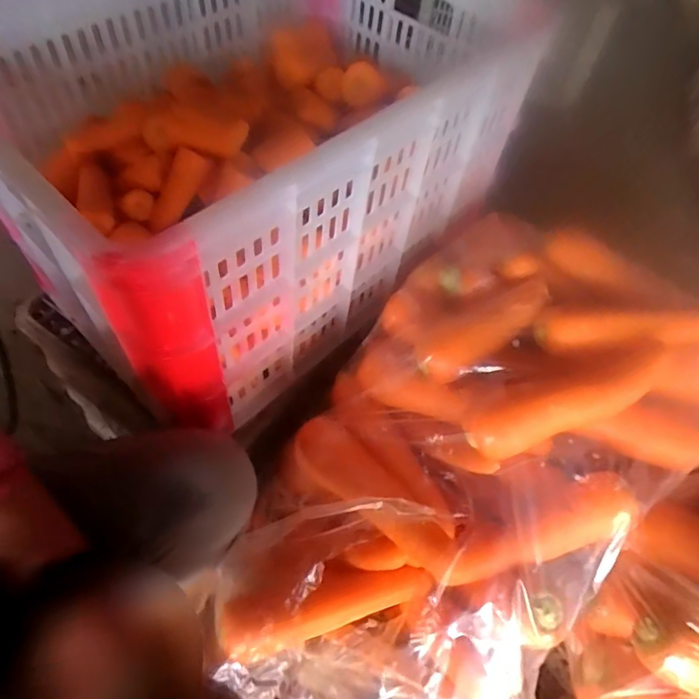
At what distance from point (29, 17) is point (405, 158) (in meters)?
0.371

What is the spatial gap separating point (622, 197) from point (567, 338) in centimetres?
100.5

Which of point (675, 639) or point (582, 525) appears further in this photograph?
point (582, 525)

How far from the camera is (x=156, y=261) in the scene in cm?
29.6

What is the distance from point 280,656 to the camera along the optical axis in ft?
1.292

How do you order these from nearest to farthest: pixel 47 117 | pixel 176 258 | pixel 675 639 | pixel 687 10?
pixel 176 258 → pixel 675 639 → pixel 47 117 → pixel 687 10

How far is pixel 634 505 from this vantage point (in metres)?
0.389

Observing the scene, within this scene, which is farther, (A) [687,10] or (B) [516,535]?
(A) [687,10]

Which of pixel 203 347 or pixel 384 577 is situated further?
pixel 384 577

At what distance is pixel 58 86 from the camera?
50.0 cm

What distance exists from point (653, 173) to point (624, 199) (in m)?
0.076

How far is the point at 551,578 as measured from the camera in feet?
1.275

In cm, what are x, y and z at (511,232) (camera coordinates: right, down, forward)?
(16.0, -11.6, 51.7)

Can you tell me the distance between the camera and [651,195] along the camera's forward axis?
1.214 meters

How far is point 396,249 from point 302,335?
14.1 cm

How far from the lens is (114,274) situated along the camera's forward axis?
0.291m

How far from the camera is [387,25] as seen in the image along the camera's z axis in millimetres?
662

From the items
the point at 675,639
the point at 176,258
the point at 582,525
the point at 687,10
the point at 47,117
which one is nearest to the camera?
the point at 176,258

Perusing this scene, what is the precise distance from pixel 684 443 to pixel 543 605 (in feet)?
0.555

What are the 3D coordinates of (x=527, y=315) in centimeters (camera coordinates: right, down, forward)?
(15.2, -3.0, 45.1)

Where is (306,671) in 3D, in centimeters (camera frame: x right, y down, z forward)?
(-3.7, 26.9, 43.7)

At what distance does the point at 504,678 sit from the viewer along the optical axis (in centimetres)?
37.8

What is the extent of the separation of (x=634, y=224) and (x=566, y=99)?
614mm
